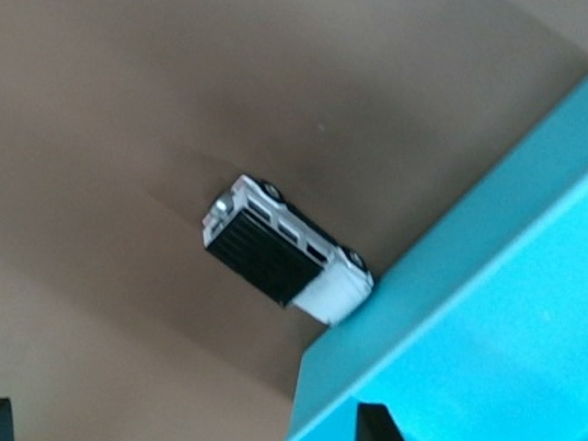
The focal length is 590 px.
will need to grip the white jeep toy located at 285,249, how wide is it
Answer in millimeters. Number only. 59
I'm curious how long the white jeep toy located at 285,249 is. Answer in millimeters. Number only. 127
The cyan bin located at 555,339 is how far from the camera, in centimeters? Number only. 43.4
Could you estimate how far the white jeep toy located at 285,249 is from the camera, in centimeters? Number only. 38.0
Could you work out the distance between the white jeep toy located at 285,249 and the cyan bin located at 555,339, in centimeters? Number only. 22.7
